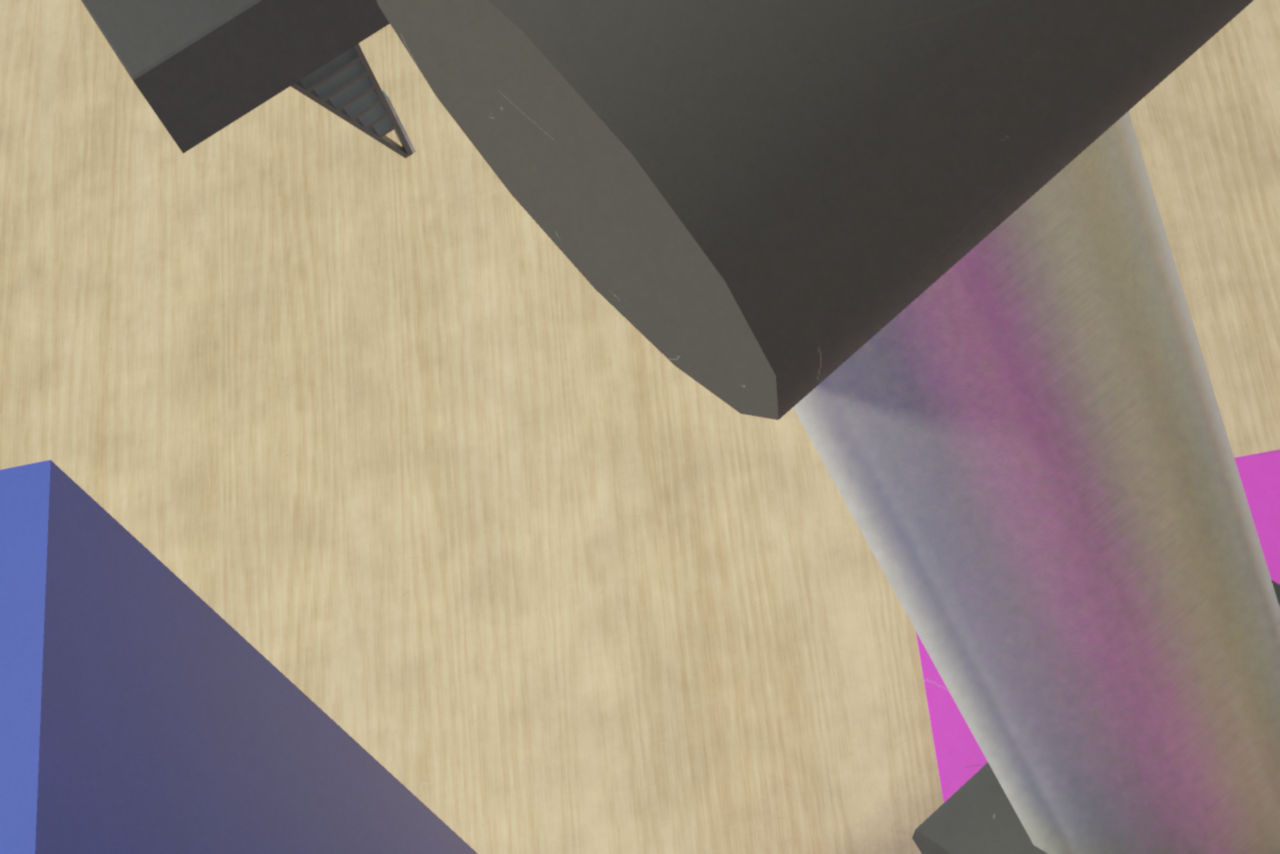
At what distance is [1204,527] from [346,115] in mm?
382

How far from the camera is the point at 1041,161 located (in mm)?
336

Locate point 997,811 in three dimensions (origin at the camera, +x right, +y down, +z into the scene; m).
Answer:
(0.091, 0.098, 0.559)

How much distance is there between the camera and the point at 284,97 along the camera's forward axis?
2.021 m

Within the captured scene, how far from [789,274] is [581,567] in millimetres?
1436

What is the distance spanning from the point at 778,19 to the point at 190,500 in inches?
63.26

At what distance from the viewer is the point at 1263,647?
0.482 metres

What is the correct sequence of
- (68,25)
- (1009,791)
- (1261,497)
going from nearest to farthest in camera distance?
1. (1009,791)
2. (1261,497)
3. (68,25)

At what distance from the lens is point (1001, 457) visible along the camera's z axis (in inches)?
15.43

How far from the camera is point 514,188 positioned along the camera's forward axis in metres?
0.386

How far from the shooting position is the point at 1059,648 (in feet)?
1.448

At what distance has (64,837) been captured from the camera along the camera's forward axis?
2.389 feet

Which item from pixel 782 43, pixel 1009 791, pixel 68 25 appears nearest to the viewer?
pixel 782 43

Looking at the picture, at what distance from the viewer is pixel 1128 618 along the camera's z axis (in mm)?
436

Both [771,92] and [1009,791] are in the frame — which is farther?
[1009,791]

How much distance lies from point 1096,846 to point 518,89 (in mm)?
273

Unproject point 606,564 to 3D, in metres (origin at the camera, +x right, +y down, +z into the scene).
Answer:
(-0.026, 0.109, 1.734)

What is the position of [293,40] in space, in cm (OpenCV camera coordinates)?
(-10.5, -11.7, 66.4)

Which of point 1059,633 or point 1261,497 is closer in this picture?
point 1059,633

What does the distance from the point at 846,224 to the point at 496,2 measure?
5.8cm

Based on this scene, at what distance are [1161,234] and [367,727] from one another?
138.1 cm

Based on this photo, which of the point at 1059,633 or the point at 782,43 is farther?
the point at 1059,633

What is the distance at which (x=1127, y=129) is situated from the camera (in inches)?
14.89
